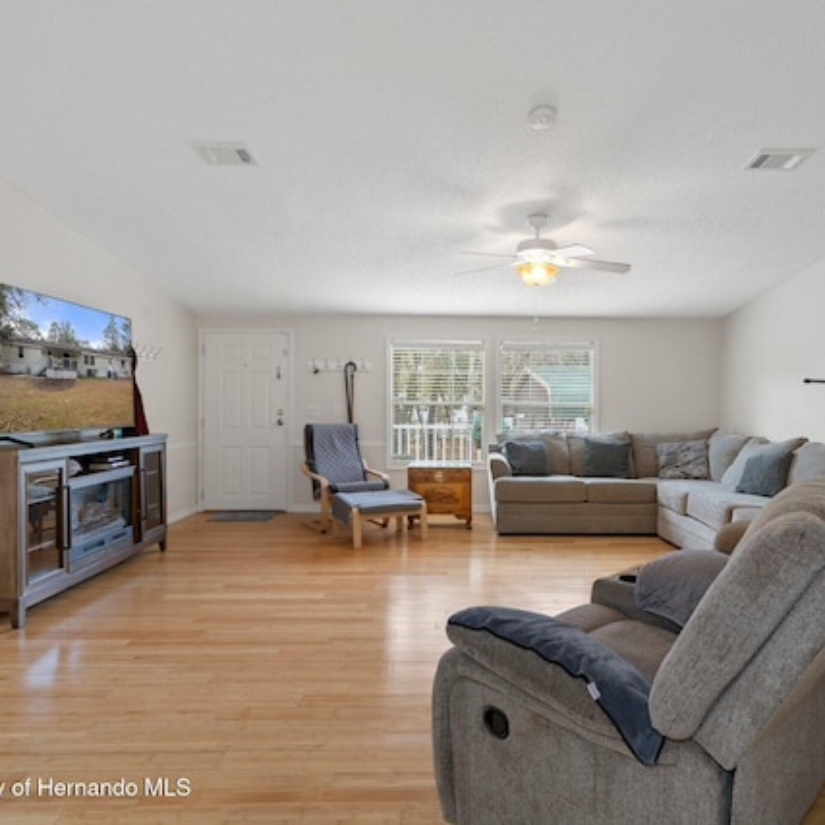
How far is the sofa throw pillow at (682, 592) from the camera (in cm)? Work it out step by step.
Opposite edges: (716, 550), (668, 623)
Real size ≈ 29.1 cm
Size in the image = √((716 − 668)² + (623 − 550)²) = 87 px
Focal length ≈ 550 px
Depth = focal length × real size ÷ size in the image = 550 × 29.1 ÷ 87 = 184.0 cm
